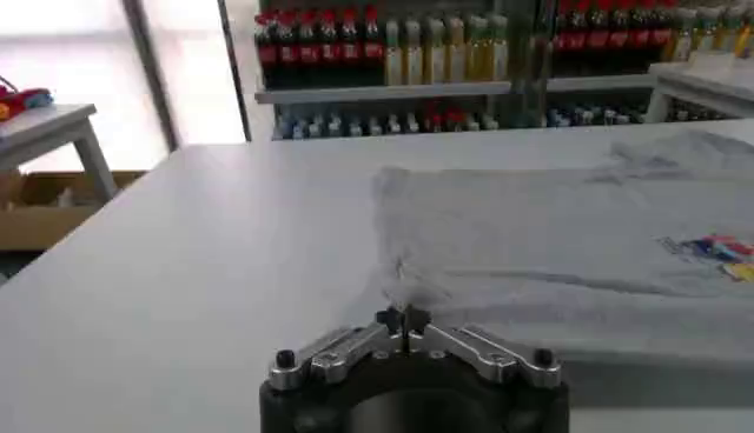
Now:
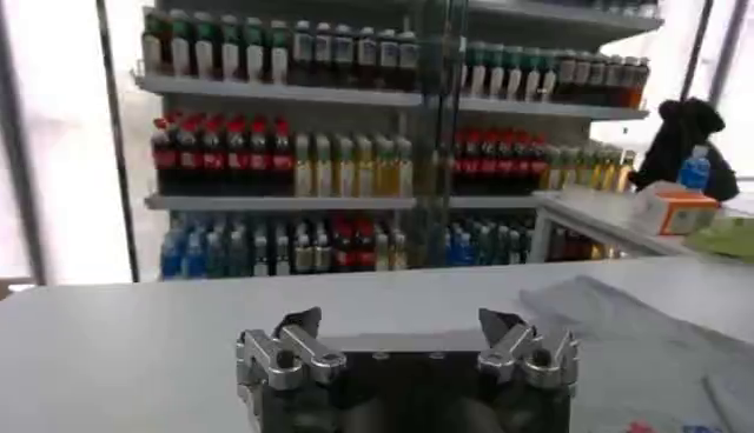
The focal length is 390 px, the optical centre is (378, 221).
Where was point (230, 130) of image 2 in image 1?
[323, 21]
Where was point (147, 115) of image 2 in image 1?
[250, 16]
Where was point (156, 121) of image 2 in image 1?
[256, 18]
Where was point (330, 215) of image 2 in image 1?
[421, 106]
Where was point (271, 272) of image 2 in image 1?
hidden
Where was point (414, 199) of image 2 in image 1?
[508, 82]
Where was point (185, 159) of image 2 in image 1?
[284, 53]
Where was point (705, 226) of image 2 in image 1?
out of view
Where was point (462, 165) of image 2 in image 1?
[565, 41]
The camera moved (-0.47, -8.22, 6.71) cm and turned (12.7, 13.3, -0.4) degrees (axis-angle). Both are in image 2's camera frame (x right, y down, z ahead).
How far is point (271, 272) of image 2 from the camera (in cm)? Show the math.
In image 1: hidden, so can't triangulate
Estimated depth: about 138.8 cm
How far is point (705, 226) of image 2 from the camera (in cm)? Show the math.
In image 1: out of view, so can't triangulate
Estimated depth: about 95.3 cm
